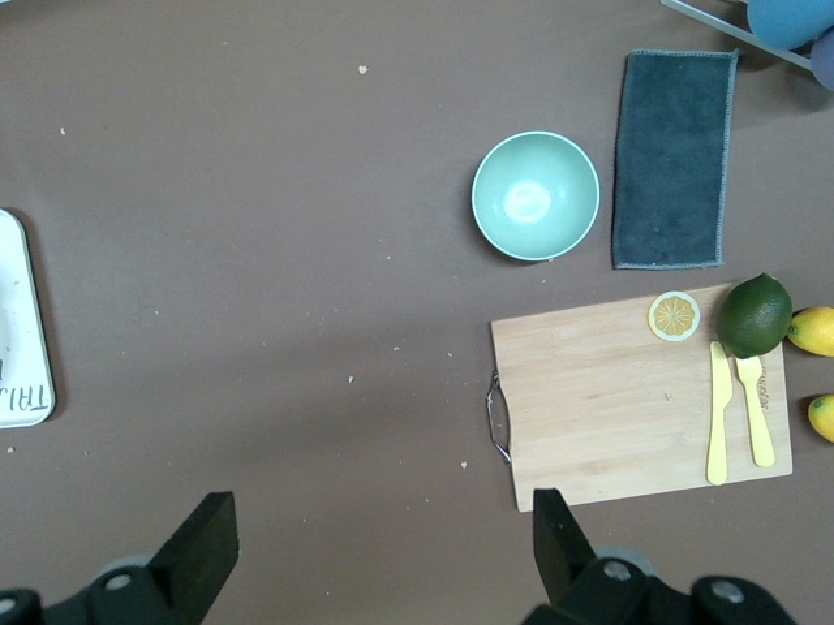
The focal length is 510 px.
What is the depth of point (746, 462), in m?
0.59
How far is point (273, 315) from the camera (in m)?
0.60
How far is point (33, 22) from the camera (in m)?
0.57
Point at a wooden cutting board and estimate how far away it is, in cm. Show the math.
Location: (626, 402)
Endpoints: (507, 415), (785, 376)
Apparent size = √((785 - 507)² + (415 - 376)²) = 281 px
Real size ≈ 32.3 cm
Depth = focal length · real size / apparent size = 510 · 32.3 / 281 = 58.6 cm
